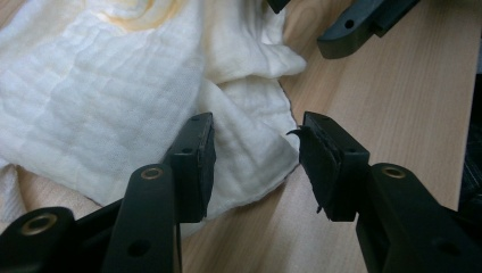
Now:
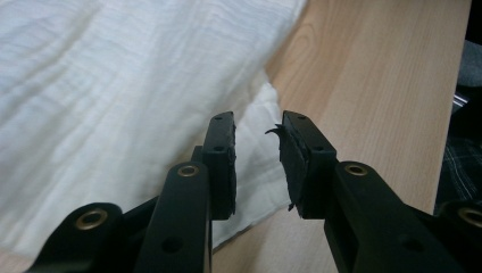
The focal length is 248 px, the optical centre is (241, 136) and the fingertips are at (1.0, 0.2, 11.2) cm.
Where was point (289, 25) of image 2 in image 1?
out of view
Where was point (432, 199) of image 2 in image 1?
[456, 190]
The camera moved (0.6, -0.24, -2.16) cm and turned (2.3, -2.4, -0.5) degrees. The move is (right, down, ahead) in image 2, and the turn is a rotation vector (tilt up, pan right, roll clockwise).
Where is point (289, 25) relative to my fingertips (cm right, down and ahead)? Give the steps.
Match in image 1: out of view, so can't triangulate
Depth ≈ 18.6 cm
Right of the camera = (x - centre x) * depth / focal length = (289 - 241) * 18.6 / 248 = 3.6 cm
Down from the camera = (y - centre y) * depth / focal length = (25 - 136) * 18.6 / 248 = -8.3 cm
From the fingertips = (right, down, depth) - fingertips = (3.6, -8.3, 18.6) - (1.0, 0.2, 11.2) = (2.6, -8.5, 7.4) cm
If I closed now, would that point be between the fingertips? no
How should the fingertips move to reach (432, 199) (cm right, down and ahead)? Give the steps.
Match in image 1: (456, 190)
Lens distortion: small
Corrected for the turn = (456, 190) rotated by (-2.3, 2.4, 0.5) degrees = (477, 205)
Disparity in x = 477 - 432 = 45 px
Pixels from centre = 477 - 241 = 236 px
Depth = (focal length * move right - pixels from centre * move ahead) / disparity = (248 * 0.6 - 236 * (-2.16)) / 45 = (148.8 - (-509.76)) / 45 = 658.56 / 45 = 14.6 cm
Right of the camera ≈ 11.4 cm
Down from the camera ≈ 3.8 cm
From the fingertips = (right, down, depth) - fingertips = (11.4, 3.8, 14.6) - (1.0, 0.2, 11.2) = (10.4, 3.6, 3.4) cm
If I closed now, would that point be between the fingertips? no
